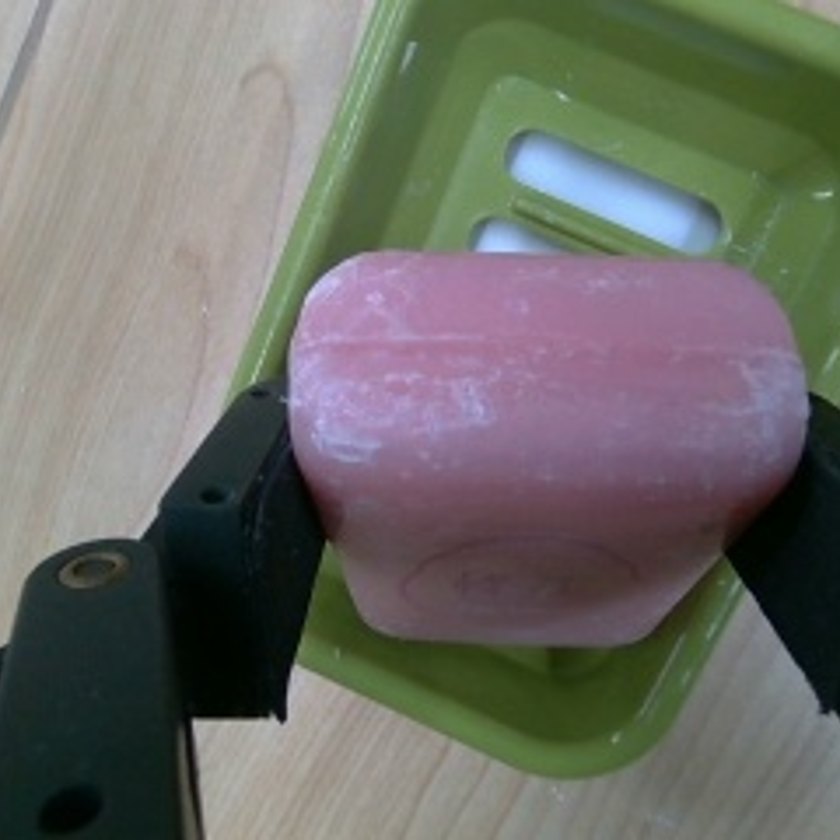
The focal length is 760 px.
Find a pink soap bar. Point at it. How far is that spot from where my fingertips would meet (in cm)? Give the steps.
Where the fingertips would meet: at (513, 470), depth: about 11.4 cm
Pink soap bar: at (547, 404), depth: about 7.6 cm
Forward = object depth - fingertip depth = 7.6 - 11.4 = -3.8 cm
Right of the fingertips: about 0.0 cm
Down from the fingertips: about -0.9 cm
Total distance = sqrt(forward^2 + right^2 + down^2) = sqrt((-3.8)^2 + 0.0^2 + (-0.9)^2) = 3.9 cm
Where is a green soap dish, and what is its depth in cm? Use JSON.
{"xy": [729, 99], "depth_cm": 12.2}
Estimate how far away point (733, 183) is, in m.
0.131
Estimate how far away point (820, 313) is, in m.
0.121
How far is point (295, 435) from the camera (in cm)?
8.2
